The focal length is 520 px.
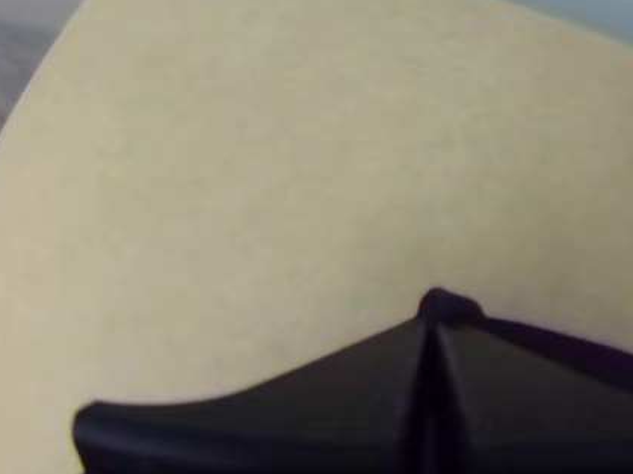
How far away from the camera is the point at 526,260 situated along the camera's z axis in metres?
0.194

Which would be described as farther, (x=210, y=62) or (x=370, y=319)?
(x=210, y=62)

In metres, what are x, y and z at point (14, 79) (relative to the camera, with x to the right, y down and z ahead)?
(-0.439, -0.204, 0.624)

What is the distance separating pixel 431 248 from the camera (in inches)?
7.89

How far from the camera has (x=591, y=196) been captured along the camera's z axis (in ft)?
0.651

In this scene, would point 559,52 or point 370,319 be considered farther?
point 559,52

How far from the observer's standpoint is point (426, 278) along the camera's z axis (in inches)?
7.76

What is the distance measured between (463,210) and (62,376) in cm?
18.4

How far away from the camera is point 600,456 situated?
3.6 centimetres

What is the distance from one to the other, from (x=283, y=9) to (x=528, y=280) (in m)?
0.172

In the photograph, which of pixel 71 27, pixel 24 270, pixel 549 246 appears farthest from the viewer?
pixel 71 27

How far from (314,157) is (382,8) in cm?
8.6

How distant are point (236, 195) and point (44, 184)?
0.101 meters

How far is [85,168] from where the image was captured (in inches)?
8.94

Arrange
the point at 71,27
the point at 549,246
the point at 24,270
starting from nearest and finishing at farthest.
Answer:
the point at 549,246, the point at 24,270, the point at 71,27

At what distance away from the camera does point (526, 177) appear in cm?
20.4

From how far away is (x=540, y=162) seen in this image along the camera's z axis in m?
0.205

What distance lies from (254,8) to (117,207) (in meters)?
0.117

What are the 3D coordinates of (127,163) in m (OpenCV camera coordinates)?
(-0.087, -0.031, 0.225)

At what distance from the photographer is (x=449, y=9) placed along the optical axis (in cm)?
23.2

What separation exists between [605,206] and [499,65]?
0.081m

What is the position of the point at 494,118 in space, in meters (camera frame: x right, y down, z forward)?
(0.077, -0.052, 0.213)

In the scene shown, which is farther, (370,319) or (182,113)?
(182,113)
